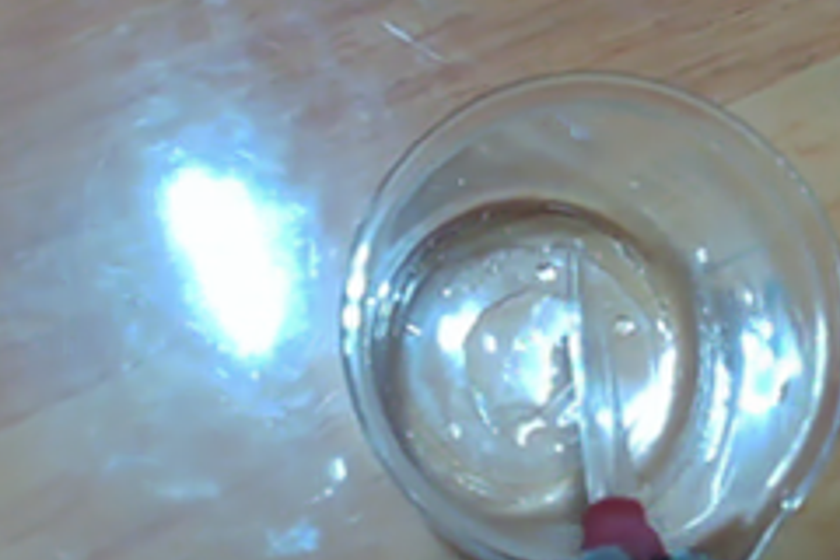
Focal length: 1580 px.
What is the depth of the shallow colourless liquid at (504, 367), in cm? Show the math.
True span ≈ 7.0 cm
Endpoints: (388, 410), (690, 299)
Apparent span = sqrt((690 - 388)^2 + (410 - 299)^2) = 322 px
Depth = focal length * true span / apparent span = 1580 * 7.0 / 322 = 34.3 cm
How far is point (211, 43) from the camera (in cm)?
35.2
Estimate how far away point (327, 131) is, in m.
0.35
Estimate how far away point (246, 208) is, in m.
0.35
